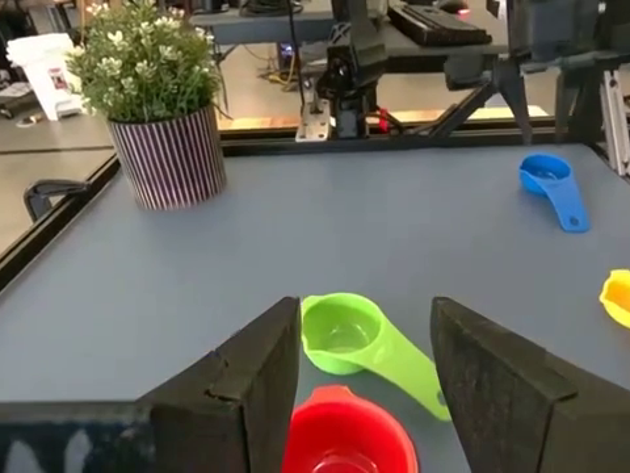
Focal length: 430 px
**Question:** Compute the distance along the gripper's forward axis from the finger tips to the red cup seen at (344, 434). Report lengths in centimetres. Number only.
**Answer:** 9.6

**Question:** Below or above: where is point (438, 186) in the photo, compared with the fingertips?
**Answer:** above

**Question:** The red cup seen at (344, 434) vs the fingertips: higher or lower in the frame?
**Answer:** lower

